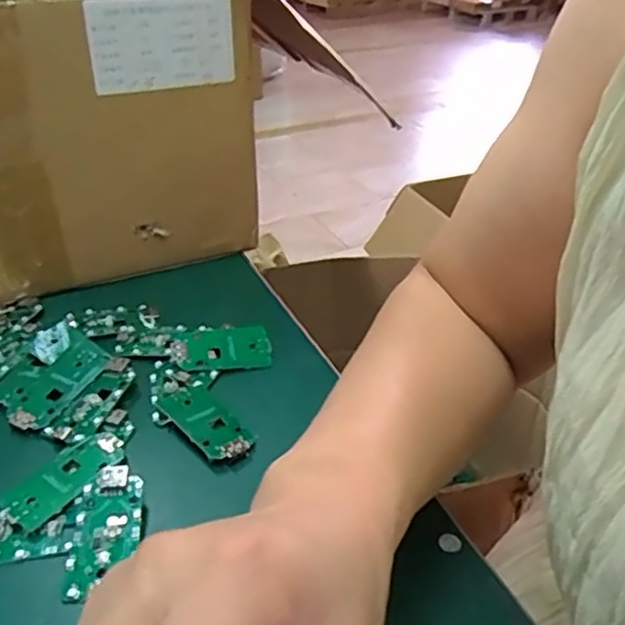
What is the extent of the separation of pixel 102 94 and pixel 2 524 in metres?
0.274

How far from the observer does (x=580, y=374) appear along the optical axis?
21.9 cm

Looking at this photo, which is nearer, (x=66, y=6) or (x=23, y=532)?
(x=23, y=532)

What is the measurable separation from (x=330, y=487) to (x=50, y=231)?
1.127 ft

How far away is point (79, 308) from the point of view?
0.465 metres

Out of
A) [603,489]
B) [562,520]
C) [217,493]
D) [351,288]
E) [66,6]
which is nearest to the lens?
[603,489]

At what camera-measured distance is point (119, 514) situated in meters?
0.318

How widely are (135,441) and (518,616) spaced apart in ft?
0.685

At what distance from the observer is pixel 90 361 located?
0.407 metres

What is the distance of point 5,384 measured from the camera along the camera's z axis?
0.396 m

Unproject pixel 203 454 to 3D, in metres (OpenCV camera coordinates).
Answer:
(-0.059, 0.076, 0.355)

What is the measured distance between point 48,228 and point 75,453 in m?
0.186

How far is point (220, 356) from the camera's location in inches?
16.62

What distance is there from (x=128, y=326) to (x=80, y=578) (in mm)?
194

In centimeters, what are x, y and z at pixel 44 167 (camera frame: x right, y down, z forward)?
(-18.3, -9.9, 43.9)

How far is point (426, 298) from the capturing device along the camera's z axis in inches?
12.85

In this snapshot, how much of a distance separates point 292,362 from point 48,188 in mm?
208

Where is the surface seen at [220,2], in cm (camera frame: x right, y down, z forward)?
(-6.3, -21.3, 43.9)

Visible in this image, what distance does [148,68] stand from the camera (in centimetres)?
43.7

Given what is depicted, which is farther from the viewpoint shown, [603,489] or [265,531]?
[603,489]

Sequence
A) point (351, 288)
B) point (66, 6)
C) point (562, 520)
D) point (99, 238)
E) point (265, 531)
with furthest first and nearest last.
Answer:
point (351, 288), point (99, 238), point (66, 6), point (562, 520), point (265, 531)

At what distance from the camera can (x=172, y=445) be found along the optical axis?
1.186 feet

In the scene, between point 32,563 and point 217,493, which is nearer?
point 32,563
